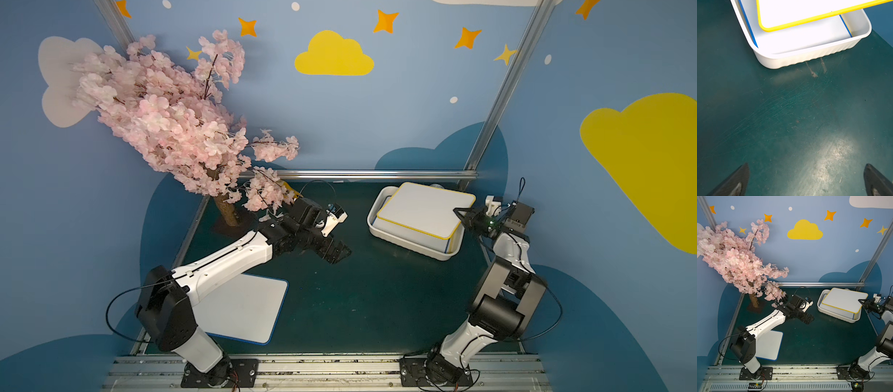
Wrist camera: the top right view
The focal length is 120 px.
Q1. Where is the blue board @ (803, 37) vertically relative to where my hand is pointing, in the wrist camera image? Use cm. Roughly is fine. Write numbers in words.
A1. up eight centimetres

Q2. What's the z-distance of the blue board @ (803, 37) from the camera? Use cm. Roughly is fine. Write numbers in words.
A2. thirty-three centimetres

